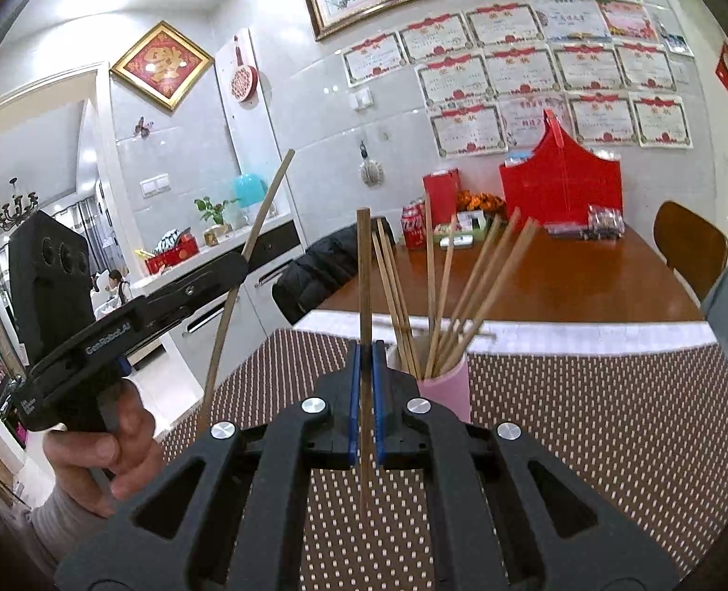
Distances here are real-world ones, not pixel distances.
The point at x=559, y=350 and the point at x=611, y=346 sit about 9 centimeters from each other.
The point at x=418, y=221 and the point at x=353, y=194 sit about 55 centimeters from each other.
The point at x=557, y=348 and the point at x=298, y=80 sit about 149 centimeters from each other.
Relative to the camera, the point at x=559, y=350 sits at a depth of 34 centimeters.
Looking through the camera, the point at x=557, y=348 is about 34 centimeters away.
Of the point at x=418, y=221 and the point at x=298, y=80, the more remote from the camera is the point at x=298, y=80.
The point at x=353, y=194 is at a depth of 130 centimeters.
